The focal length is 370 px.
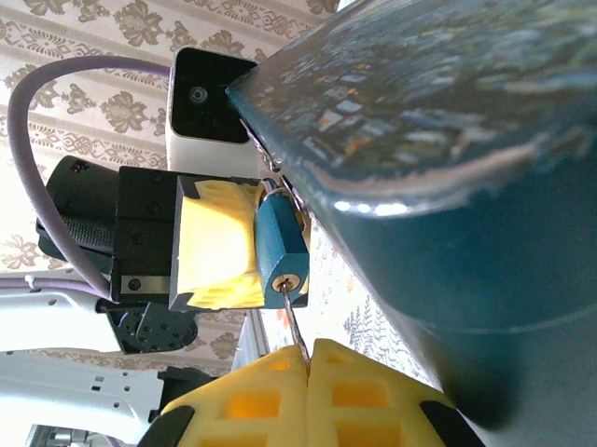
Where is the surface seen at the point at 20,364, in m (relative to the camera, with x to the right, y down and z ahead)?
(-0.231, 0.117, 0.297)

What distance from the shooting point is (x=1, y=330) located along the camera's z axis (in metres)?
0.23

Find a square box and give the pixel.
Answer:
[448, 141]

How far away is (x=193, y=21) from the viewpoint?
0.59 metres

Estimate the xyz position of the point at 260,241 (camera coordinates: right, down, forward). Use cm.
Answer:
(-1.2, 0.6, 11.1)

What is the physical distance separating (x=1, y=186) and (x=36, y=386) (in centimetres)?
43.9

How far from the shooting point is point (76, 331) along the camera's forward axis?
9.48 inches

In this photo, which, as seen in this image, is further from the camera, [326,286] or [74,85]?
[74,85]

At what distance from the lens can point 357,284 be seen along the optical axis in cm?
32.1

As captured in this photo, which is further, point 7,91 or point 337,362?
point 7,91

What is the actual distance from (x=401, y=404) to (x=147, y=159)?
656 mm

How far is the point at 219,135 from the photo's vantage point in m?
0.18

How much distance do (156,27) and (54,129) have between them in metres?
0.24

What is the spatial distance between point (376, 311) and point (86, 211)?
0.21 metres

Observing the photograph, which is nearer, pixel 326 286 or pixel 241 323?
pixel 326 286

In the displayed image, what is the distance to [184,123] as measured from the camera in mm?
176

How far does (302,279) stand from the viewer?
0.337ft

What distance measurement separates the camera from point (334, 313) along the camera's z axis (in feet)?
1.16
